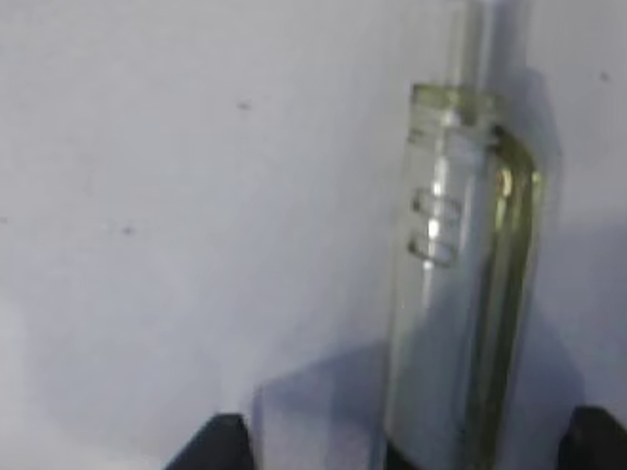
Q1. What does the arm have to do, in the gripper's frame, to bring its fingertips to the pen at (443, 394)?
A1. 5 mm to the right, 11 mm up and 7 mm back

